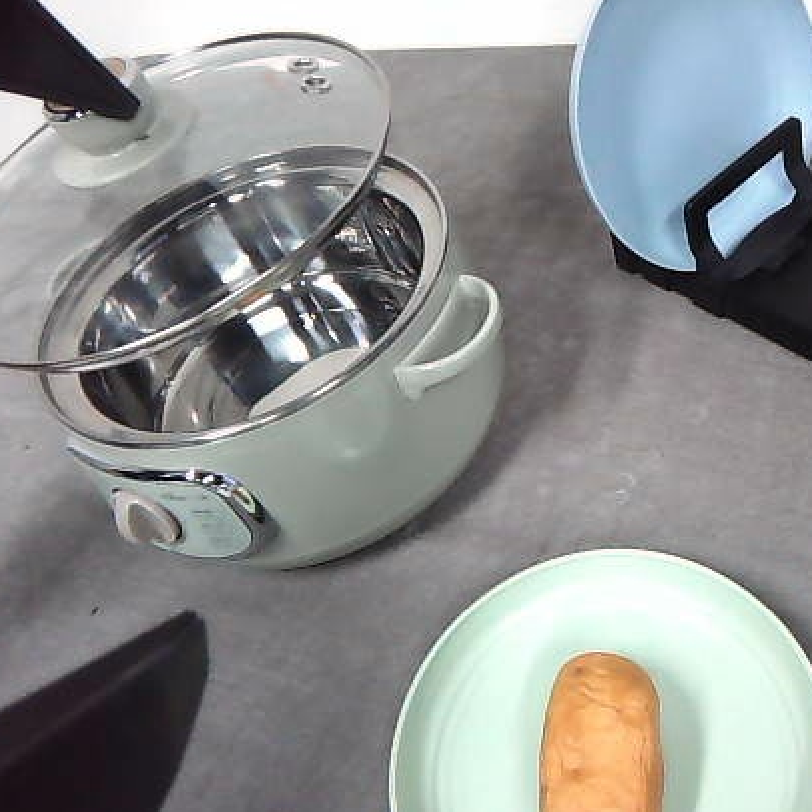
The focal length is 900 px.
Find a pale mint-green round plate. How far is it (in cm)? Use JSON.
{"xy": [483, 747], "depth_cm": 43.4}
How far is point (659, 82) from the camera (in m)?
0.56
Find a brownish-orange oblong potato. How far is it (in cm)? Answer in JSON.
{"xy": [601, 761], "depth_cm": 37.2}
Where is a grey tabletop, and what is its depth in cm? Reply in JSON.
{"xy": [681, 447], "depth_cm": 53.0}
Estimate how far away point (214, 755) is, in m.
0.47
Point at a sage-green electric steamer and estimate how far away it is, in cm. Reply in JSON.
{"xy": [312, 465], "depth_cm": 45.3}
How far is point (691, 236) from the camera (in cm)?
56.6
